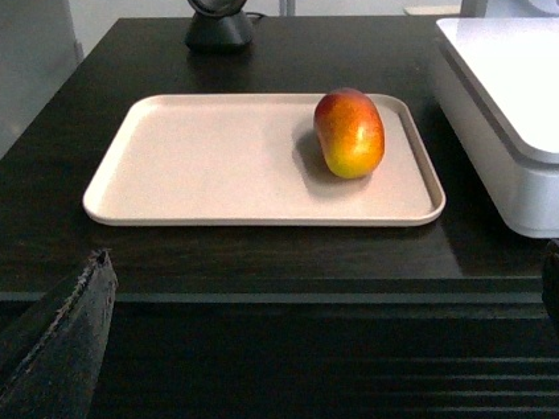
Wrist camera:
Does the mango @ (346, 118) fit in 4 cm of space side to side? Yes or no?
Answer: no
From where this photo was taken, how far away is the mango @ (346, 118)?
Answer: approximately 46.7 cm
